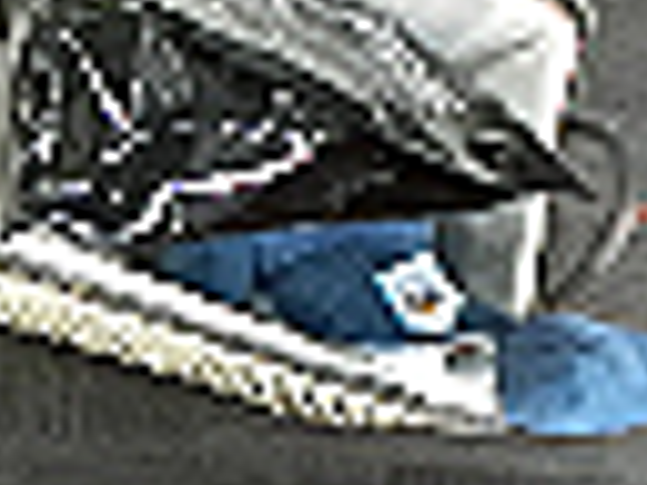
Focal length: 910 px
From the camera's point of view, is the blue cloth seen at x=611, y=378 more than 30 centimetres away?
yes

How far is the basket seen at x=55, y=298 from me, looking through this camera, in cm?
approx. 46.0 centimetres

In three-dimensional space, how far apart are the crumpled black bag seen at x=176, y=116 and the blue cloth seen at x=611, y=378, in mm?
approx. 221 millimetres

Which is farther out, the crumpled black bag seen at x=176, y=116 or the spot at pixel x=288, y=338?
the spot at pixel x=288, y=338

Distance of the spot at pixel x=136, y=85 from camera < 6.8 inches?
no

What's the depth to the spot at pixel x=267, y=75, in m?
approx. 0.387 metres

